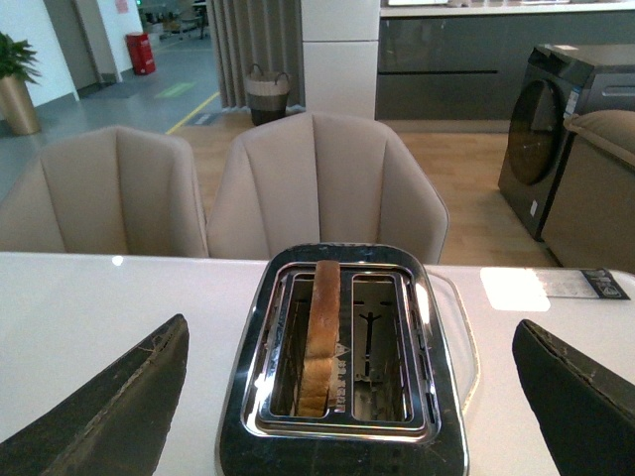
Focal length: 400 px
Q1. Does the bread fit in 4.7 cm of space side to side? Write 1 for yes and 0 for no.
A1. 1

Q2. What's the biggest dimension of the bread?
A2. 11.4 cm

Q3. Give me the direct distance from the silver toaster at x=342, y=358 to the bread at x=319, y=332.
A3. 3.7 cm

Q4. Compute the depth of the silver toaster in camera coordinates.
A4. 27.8 cm

